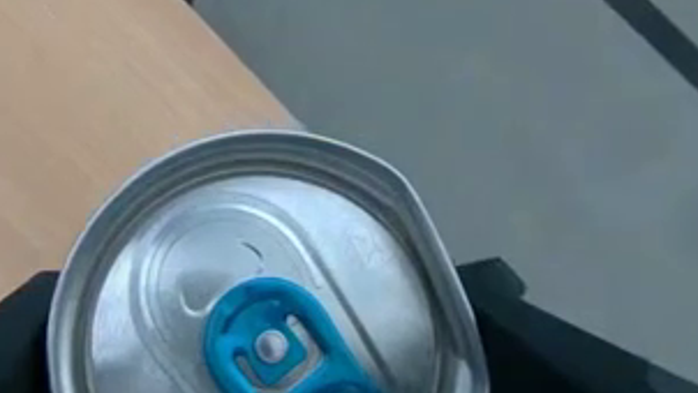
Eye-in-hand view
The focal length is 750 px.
1. delta depth point (588, 299) vs the blue-tabbed can located at (266, 357)?
4.3 ft
2. Can you tell how far point (505, 95) is from the camera?
4.7 ft
3. For point (211, 343) and point (666, 160), whose distance to the camera is larger?
Point (666, 160)
4. From this vantage point, how far off is point (636, 149)?
4.9 ft
5. What distance is point (551, 220) from the camera at?
4.6 ft
